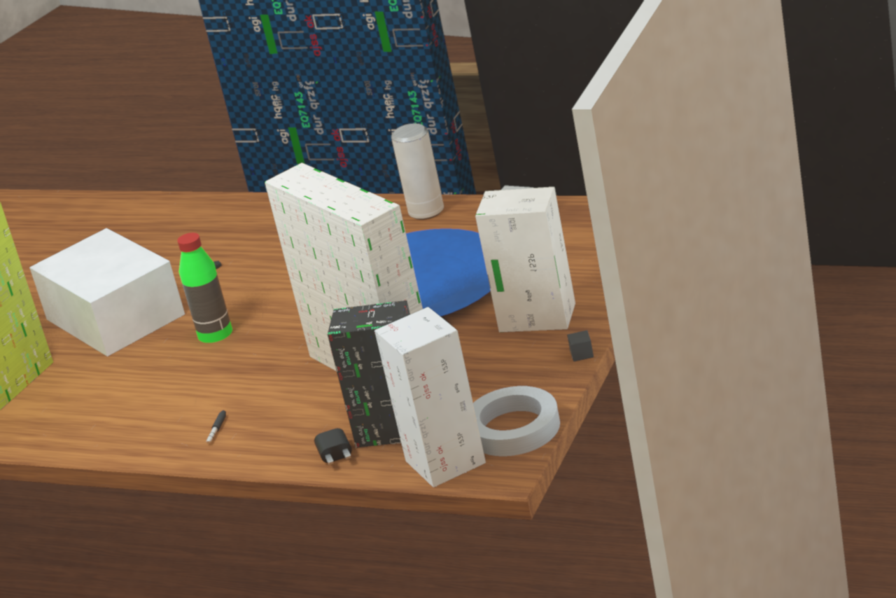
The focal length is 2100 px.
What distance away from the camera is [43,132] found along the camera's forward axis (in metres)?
5.423

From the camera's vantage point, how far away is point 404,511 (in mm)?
3681

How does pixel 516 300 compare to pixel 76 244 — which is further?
pixel 76 244

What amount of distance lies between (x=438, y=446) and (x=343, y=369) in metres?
0.158

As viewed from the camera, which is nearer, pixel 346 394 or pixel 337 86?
pixel 346 394

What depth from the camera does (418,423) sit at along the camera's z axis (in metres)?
2.422

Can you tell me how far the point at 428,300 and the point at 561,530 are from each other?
83.6 cm

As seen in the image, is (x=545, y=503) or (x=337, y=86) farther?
(x=337, y=86)

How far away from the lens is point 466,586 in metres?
3.466

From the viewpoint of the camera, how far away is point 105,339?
9.419 ft

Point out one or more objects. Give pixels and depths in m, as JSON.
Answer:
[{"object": "block", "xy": [580, 346], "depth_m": 2.637}]

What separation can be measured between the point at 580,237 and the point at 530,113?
1289 millimetres

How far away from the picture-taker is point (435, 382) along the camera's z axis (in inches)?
94.96

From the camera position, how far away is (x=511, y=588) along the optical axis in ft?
11.282

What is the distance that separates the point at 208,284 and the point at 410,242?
318 mm

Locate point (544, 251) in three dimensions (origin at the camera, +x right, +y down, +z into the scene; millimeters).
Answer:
(122, -61, 2662)

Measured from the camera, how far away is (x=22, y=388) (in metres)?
2.845

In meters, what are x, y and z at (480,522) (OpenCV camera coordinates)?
(0.056, 0.385, 3.611)
